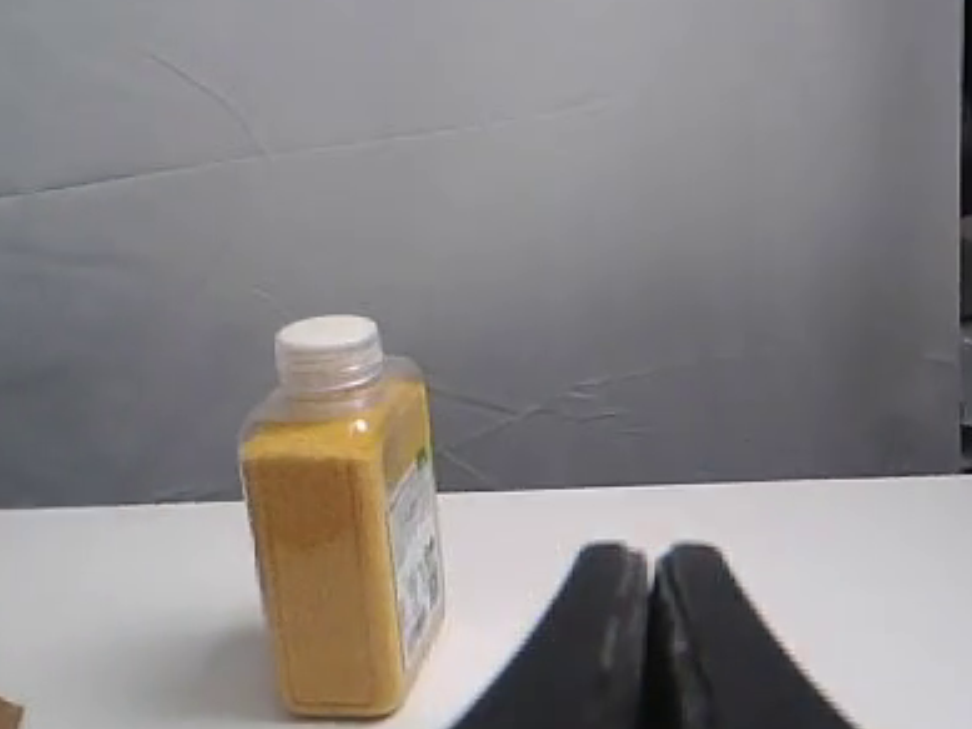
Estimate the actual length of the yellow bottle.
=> approx. 7in
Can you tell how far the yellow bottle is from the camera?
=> approx. 19in
